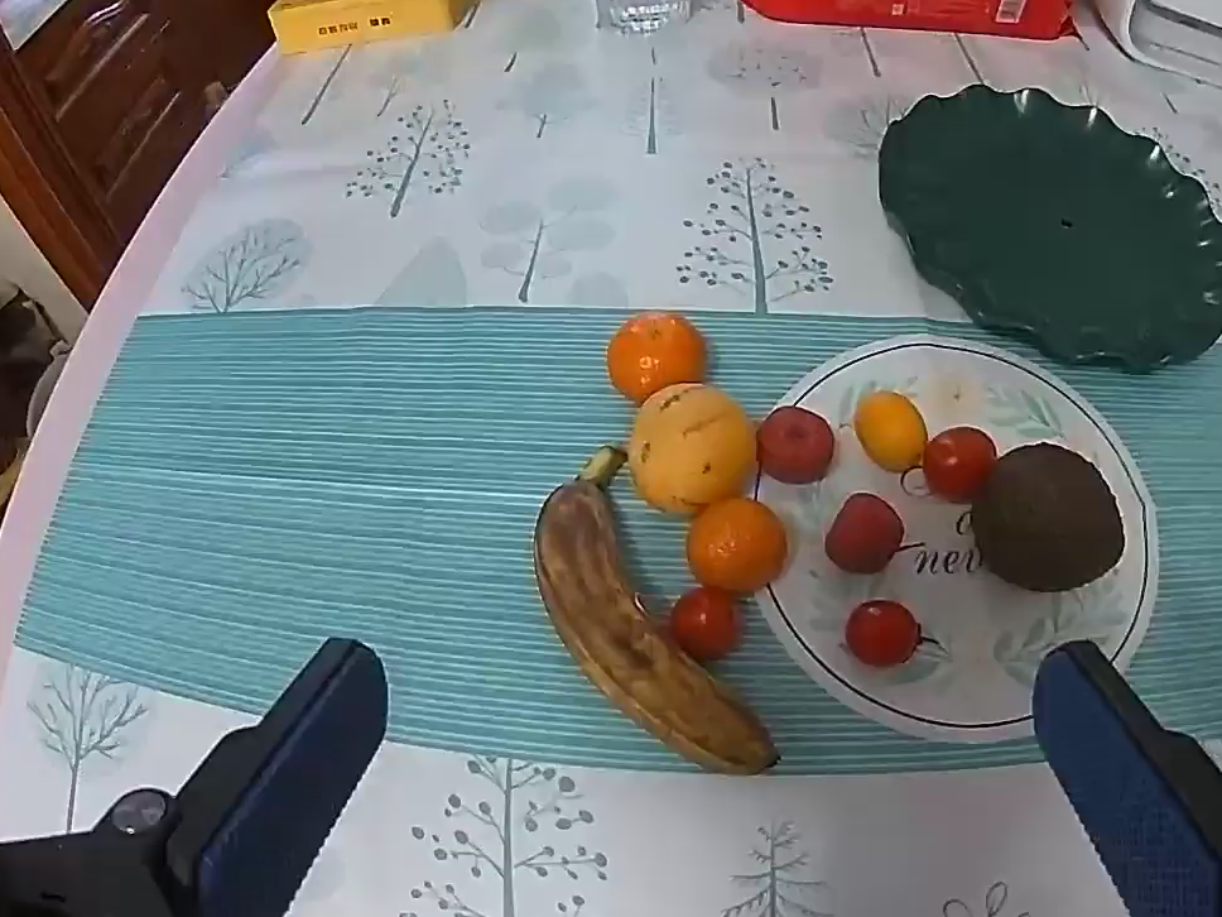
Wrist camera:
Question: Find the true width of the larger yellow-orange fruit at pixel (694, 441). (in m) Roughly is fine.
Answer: 0.05

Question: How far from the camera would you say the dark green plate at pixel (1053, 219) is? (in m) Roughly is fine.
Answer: 0.43

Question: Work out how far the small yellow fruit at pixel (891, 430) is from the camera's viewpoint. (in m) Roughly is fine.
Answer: 0.33

